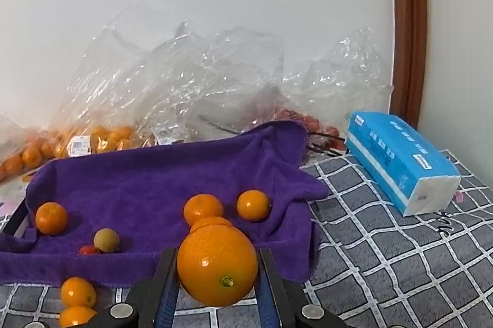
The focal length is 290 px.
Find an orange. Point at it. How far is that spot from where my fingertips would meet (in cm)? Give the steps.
Where the fingertips would meet: at (219, 262), depth ≈ 12.9 cm
Orange: at (215, 256), depth ≈ 9.9 cm
Ahead = object depth − fingertip depth = 9.9 − 12.9 = -3.0 cm
Right of the fingertips ≈ -0.2 cm
Down from the fingertips ≈ -1.1 cm
Straight-line distance = √(ahead² + right² + down²) = √((-3.0)² + (-0.2)² + (-1.1)²) = 3.2 cm
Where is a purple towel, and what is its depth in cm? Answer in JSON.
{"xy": [136, 194], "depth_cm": 36.6}
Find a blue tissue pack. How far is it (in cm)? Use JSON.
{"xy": [418, 178], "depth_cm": 24.4}
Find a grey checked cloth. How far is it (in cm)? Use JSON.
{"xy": [458, 275], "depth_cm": 19.7}
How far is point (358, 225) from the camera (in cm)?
27.4
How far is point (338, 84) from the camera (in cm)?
44.3
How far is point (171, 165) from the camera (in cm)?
40.2
